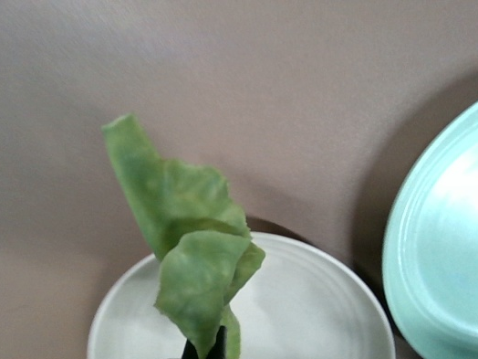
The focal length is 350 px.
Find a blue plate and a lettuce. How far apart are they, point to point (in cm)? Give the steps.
Blue plate: at (451, 246), depth ≈ 21.3 cm
Lettuce: at (193, 227), depth ≈ 14.0 cm
Gap in the image plane ≈ 14.9 cm
Depth gap = 21.3 − 14.0 = 7.3 cm
Total distance = √(gap in the image plane² + depth gap²) = √(14.9² + 7.3²) = 16.6 cm
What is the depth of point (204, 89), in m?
0.20
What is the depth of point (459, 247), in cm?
21.3
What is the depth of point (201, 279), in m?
0.13
